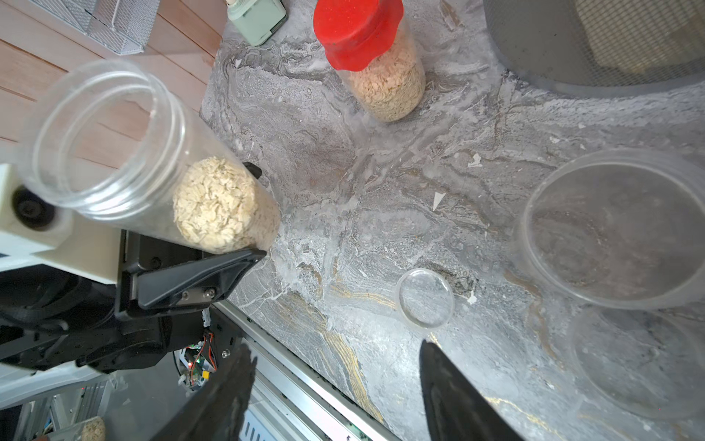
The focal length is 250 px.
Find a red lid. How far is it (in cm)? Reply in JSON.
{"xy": [356, 26], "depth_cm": 18.3}
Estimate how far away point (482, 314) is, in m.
0.222
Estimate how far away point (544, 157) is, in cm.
21.7
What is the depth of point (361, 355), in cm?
27.4
